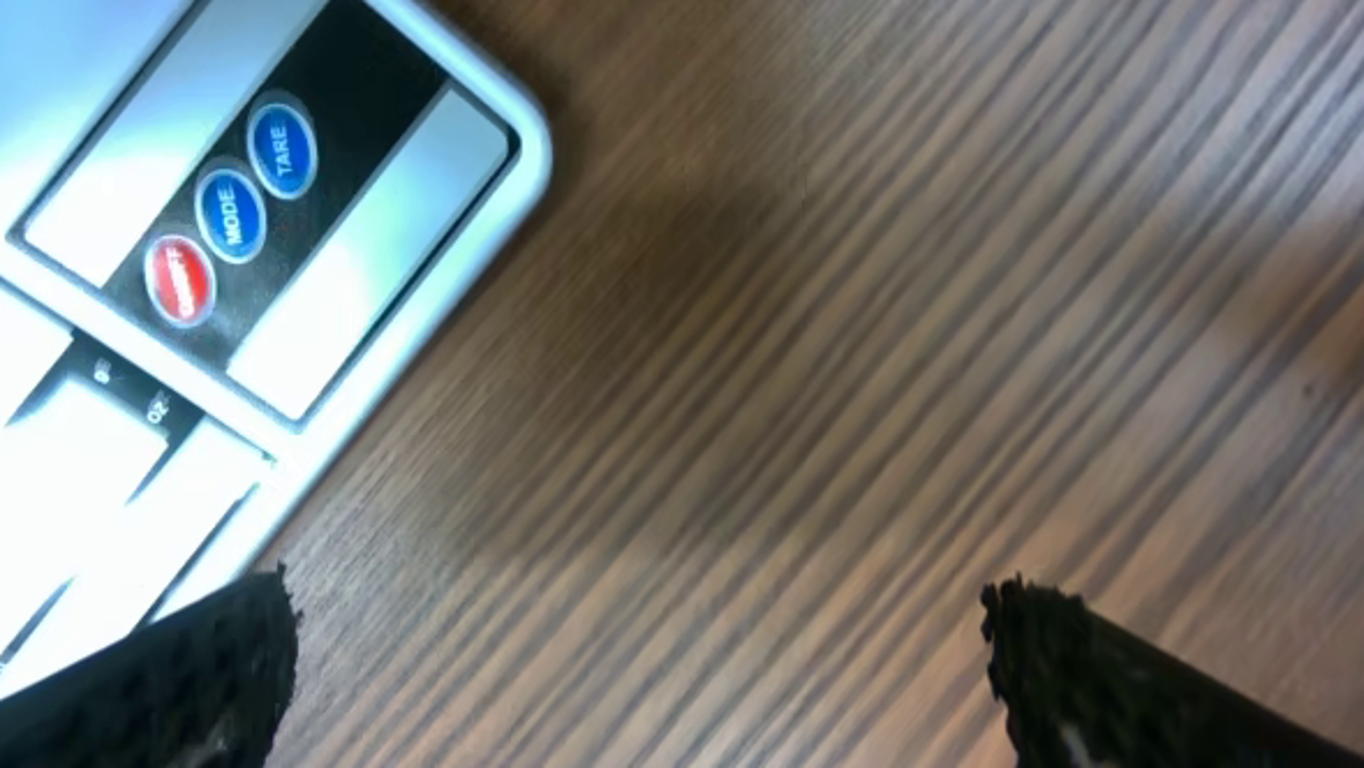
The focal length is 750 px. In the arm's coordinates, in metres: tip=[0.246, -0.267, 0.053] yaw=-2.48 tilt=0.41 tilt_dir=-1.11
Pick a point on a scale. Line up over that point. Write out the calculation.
Scale: pixel (234, 156)
Going straight down, the gripper lands at: (629, 495)
Gap right in the image ≈ -0.069 m
Gap up in the image ≈ 0.065 m
Image right, in the arm's axes = (cos(yaw), sin(yaw)) = (cos(-2.48), sin(-2.48)) = (-0.789, -0.614)
Image up, in the arm's axes = (-sin(yaw), cos(yaw)) = (0.614, -0.789)
Move = gap right * image right + gap up * image up = -0.069 * (-0.789, -0.614) + 0.065 * (0.614, -0.789) = (0.094, -0.009) m
Target = tip + move = (0.246, -0.267) + (0.094, -0.009) = (0.340, -0.276) m
Distance to move = sqrt(0.094^2 + (-0.009)^2) = 0.094 m
Already lined up (within 0.02 m)? 0.094 >= 0.02, so no
